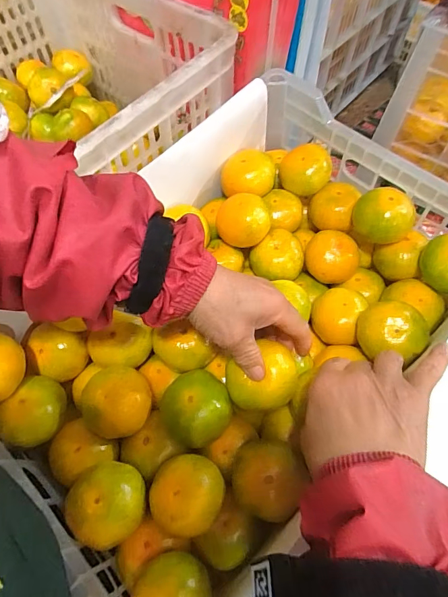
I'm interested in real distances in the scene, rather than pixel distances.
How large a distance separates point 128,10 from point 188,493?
66.5 centimetres

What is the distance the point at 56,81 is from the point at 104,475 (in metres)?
0.609

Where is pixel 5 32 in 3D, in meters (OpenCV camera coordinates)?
(-0.364, -0.444, 0.653)

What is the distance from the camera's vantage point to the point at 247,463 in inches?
13.13

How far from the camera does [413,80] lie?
1.708 feet

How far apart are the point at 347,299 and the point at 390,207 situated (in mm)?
114

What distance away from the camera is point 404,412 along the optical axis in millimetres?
265

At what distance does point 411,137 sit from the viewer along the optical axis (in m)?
0.583

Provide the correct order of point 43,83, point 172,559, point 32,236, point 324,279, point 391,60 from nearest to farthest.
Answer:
1. point 32,236
2. point 172,559
3. point 324,279
4. point 43,83
5. point 391,60

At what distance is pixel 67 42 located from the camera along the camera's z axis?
2.392 feet

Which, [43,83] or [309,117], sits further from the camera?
[43,83]

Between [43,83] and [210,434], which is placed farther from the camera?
[43,83]

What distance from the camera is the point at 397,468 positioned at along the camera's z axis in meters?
0.201

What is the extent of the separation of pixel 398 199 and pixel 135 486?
391 mm

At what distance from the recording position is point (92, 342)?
1.270 feet

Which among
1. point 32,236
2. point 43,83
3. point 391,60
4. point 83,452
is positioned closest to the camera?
point 32,236

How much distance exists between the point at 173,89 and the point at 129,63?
32.4 cm

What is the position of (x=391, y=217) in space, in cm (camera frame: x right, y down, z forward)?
(18.4, -8.8, 43.0)

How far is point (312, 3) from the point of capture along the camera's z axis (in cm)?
47.9

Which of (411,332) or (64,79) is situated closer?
(411,332)

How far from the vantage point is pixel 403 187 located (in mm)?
449

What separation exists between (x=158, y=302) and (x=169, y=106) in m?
0.283

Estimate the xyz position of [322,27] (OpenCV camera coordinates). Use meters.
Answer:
(0.132, -0.361, 0.523)
